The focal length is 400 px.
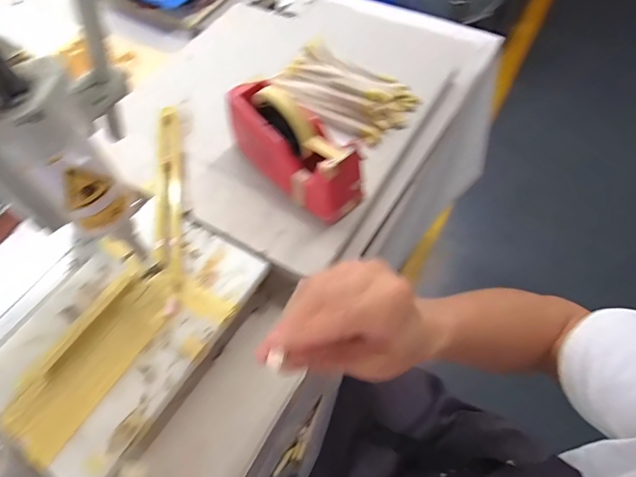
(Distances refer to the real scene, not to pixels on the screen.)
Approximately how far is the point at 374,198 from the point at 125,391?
37.8cm

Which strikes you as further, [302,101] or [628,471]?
[302,101]

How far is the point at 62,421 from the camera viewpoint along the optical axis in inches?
15.86

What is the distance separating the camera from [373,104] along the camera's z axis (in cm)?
57.3

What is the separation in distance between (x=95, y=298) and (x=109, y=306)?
0.85 inches

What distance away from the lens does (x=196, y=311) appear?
456 mm

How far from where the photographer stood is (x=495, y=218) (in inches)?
70.58

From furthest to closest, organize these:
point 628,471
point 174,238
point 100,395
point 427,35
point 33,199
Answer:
1. point 427,35
2. point 174,238
3. point 100,395
4. point 33,199
5. point 628,471

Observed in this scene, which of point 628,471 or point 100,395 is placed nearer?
point 628,471

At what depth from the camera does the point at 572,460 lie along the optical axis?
1.011 feet

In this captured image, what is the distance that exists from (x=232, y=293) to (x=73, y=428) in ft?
0.685

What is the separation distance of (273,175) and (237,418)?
30.4 centimetres

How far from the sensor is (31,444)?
387 millimetres

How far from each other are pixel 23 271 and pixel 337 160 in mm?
488

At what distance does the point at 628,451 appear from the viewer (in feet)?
0.863

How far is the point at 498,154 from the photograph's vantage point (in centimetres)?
155.7

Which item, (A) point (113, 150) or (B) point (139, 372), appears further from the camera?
(A) point (113, 150)

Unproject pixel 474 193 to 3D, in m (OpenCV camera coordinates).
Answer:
(0.612, -0.177, 1.600)

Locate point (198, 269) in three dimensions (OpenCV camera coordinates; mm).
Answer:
(-146, 38, 487)

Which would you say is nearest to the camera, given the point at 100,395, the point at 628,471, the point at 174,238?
the point at 628,471

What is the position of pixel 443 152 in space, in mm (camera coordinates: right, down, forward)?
(221, -151, 720)

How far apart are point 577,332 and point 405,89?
40.0cm

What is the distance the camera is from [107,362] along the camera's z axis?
0.441 metres
